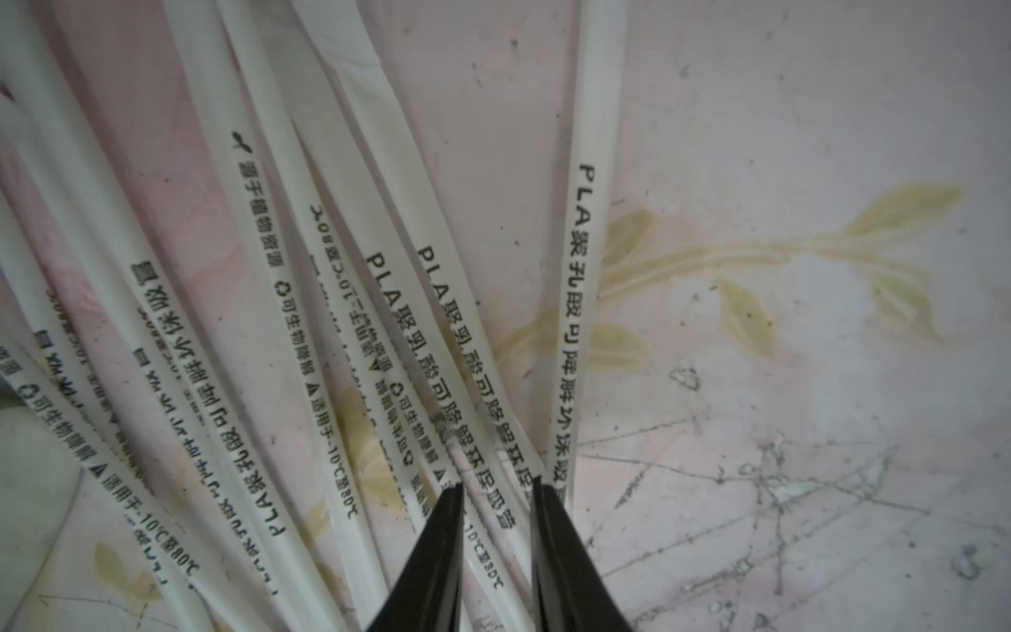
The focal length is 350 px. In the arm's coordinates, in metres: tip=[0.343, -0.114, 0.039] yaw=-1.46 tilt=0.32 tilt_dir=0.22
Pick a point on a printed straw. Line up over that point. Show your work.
Printed straw: at (496, 432)
Going straight down, the gripper lands at: (502, 463)
Error right in the image: about -0.002 m
Error up in the image: about 0.010 m
Image right, in the arm's axes = (cos(yaw), sin(yaw)) = (cos(-1.46), sin(-1.46)) = (0.111, -0.994)
Image up, in the arm's axes = (-sin(yaw), cos(yaw)) = (0.994, 0.111)
Move = error right * image right + error up * image up = -0.002 * (0.111, -0.994) + 0.010 * (0.994, 0.111) = (0.010, 0.003) m
New position = tip + move = (0.343, -0.114) + (0.010, 0.003) = (0.353, -0.111) m
Distance to move = sqrt(0.010^2 + 0.003^2) = 0.010 m
Lined up before moving (within 0.02 m)? 0.010 < 0.02, so yes
